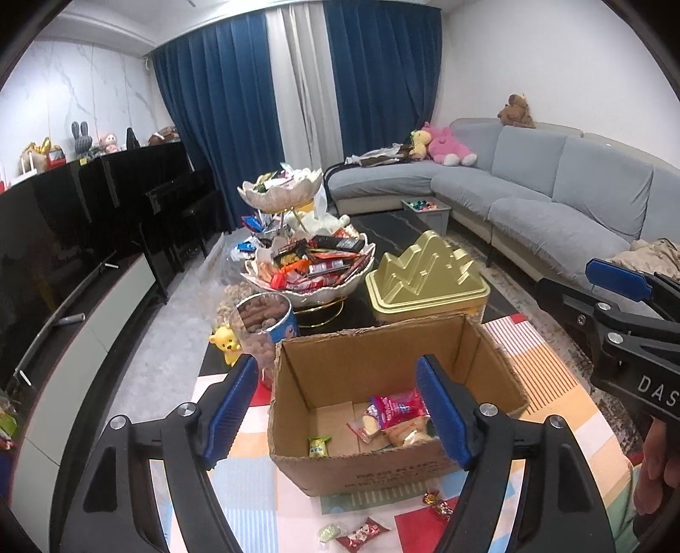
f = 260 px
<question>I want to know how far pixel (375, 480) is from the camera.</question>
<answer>21.5 centimetres, roughly.</answer>
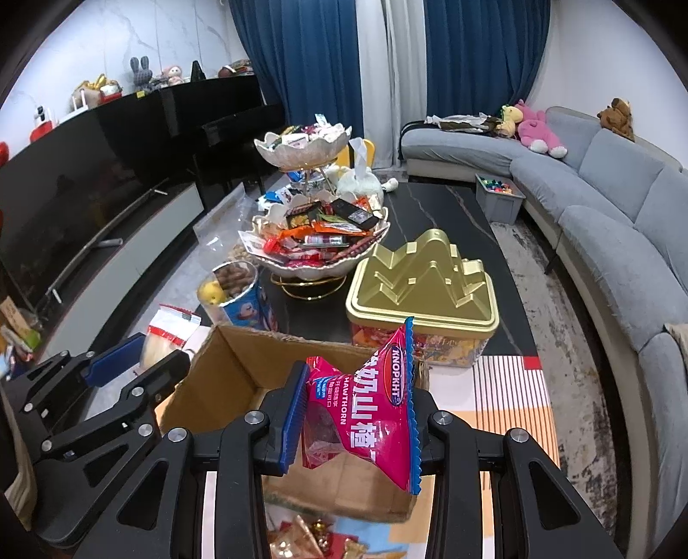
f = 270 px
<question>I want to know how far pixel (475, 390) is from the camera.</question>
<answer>34.4 centimetres, roughly.</answer>
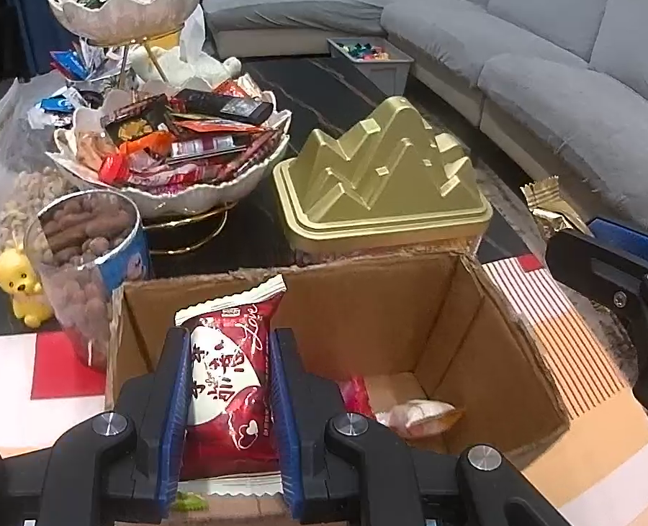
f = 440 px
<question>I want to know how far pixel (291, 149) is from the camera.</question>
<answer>66.2 centimetres, roughly.</answer>
